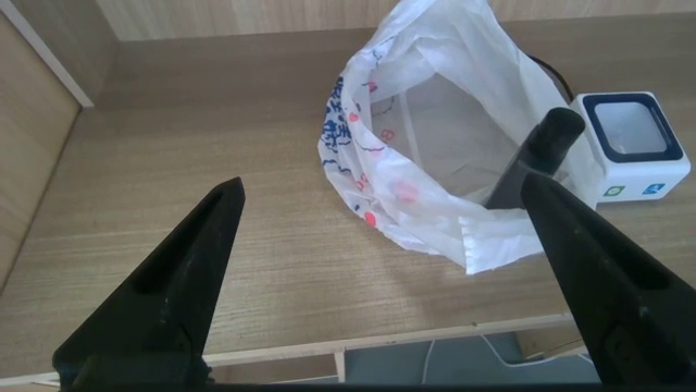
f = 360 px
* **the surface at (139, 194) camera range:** 38.4 cm.
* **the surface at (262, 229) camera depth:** 36.3 cm.
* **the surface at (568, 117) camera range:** 28.1 cm.
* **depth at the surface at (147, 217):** 36.9 cm.
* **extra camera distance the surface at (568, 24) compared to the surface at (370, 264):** 23.0 cm.
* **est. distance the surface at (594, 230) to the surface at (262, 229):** 30.8 cm.
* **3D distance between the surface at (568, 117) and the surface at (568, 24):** 41.0 cm.
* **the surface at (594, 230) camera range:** 9.6 cm.
